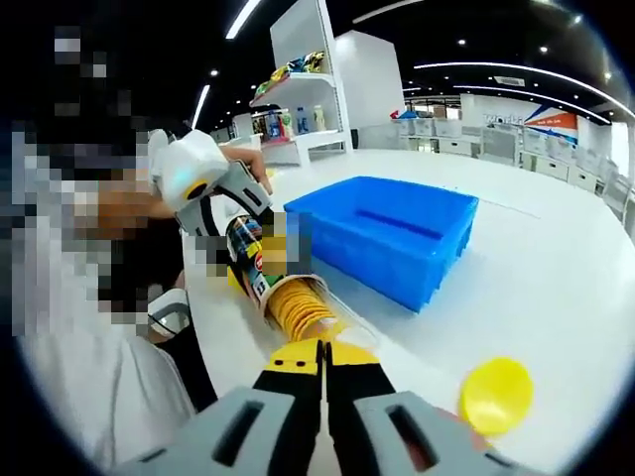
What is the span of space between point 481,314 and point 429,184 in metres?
0.427

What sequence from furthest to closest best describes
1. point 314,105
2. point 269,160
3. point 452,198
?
point 269,160
point 314,105
point 452,198

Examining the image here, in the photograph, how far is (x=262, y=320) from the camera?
212 millimetres

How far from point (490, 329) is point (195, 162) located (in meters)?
0.304

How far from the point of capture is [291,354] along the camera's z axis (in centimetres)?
8.3

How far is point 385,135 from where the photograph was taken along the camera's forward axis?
2036 millimetres

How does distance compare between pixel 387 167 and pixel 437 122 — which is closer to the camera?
pixel 387 167

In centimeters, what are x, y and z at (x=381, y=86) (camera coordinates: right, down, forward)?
(76.1, -219.1, 235.0)

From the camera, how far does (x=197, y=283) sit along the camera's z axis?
0.291m

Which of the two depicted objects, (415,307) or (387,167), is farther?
(387,167)

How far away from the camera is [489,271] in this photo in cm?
20.5

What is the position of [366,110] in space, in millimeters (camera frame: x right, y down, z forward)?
(499, -1687, 2339)

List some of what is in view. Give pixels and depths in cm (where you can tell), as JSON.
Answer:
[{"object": "white counter", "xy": [556, 288]}, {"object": "chips", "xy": [301, 305], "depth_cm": 15.0}, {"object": "blue box", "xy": [397, 233], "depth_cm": 31.4}]

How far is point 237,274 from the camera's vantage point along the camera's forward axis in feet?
0.745

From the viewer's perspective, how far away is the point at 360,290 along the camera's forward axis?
23.1 centimetres

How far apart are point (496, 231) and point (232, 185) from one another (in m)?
0.400

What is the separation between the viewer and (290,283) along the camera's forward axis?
168 millimetres

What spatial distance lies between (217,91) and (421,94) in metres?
5.465
